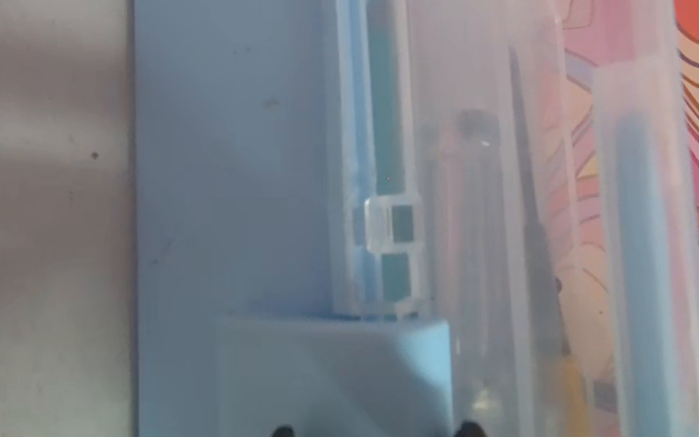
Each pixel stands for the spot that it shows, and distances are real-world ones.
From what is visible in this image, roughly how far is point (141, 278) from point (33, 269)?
25 millimetres

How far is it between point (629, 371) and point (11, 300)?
122 millimetres

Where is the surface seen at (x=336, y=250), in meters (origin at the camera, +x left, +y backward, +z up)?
(0.002, -0.103, -0.005)

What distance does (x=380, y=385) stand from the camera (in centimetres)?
9.1

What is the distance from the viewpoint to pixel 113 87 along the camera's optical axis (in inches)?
5.46

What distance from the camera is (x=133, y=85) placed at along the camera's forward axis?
0.14 m

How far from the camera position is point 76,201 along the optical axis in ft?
0.43

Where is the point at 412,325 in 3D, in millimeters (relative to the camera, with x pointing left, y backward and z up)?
(-11, -94, -17)

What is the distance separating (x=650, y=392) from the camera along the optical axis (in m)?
0.09

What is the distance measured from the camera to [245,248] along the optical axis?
0.393 feet

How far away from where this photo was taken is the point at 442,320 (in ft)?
0.31

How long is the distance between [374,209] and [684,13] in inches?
25.39

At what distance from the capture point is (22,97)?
0.12m

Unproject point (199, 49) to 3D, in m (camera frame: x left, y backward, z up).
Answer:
(0.036, -0.126, 0.038)

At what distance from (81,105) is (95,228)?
0.03 meters

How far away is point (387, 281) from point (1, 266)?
8.1 centimetres

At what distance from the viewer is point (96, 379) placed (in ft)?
0.45
